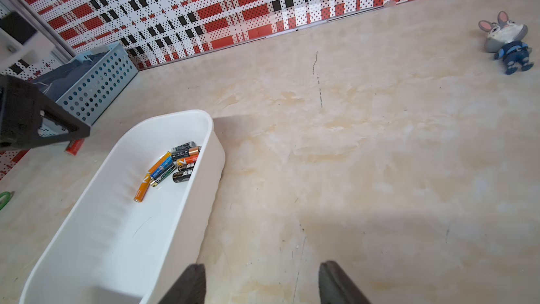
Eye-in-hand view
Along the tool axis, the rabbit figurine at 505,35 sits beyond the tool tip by 9 inches.
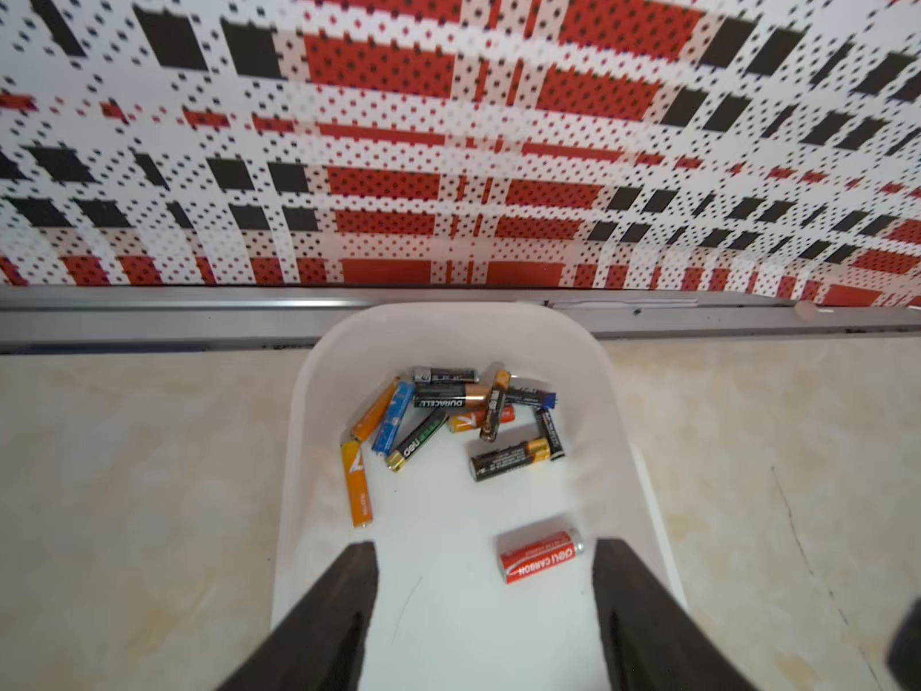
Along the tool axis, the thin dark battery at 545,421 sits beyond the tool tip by 6 inches.
